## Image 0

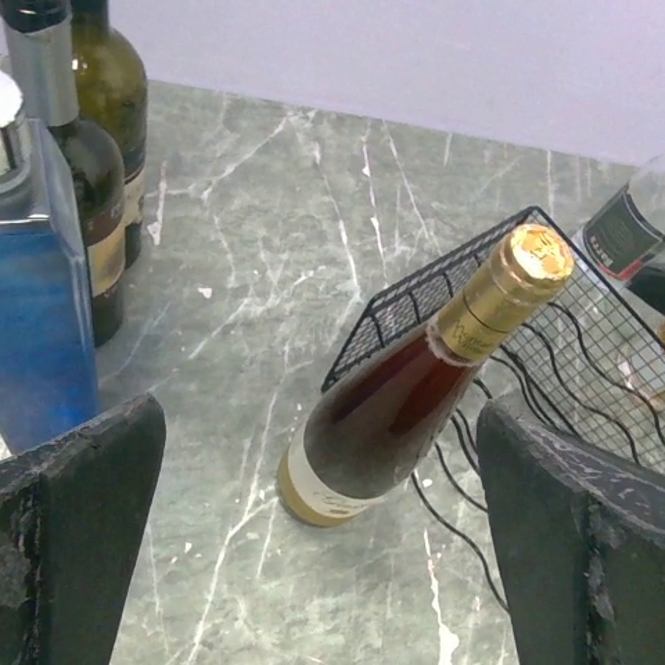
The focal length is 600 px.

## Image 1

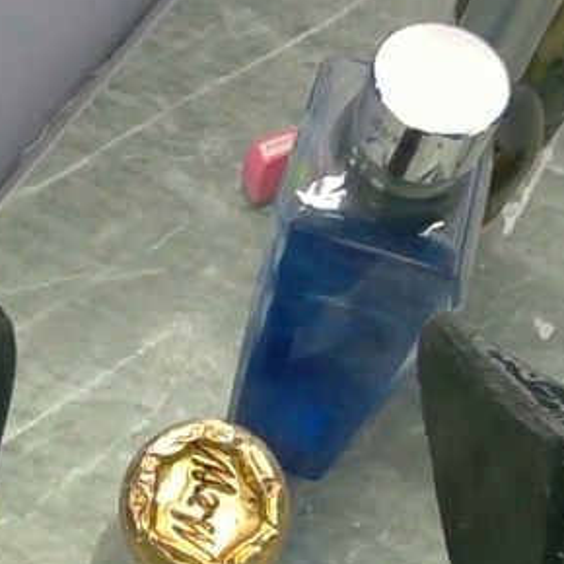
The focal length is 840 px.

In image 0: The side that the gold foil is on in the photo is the right.
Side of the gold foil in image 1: left.
